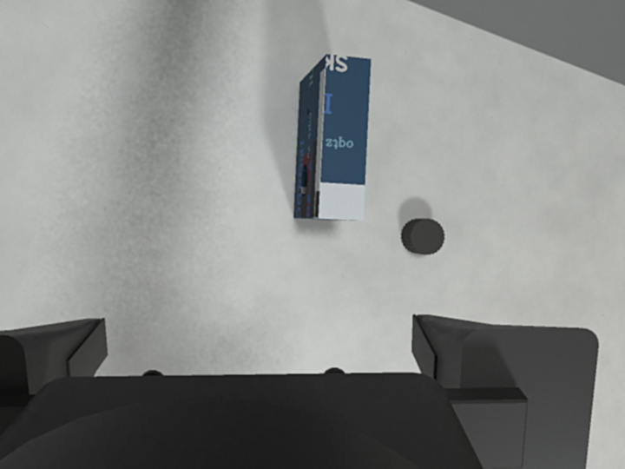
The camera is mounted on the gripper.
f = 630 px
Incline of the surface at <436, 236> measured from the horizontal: 0 deg
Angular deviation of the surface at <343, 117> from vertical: 90 deg
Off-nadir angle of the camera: 13 deg
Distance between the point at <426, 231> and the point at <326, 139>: 157 mm
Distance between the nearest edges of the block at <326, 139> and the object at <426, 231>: 71 mm
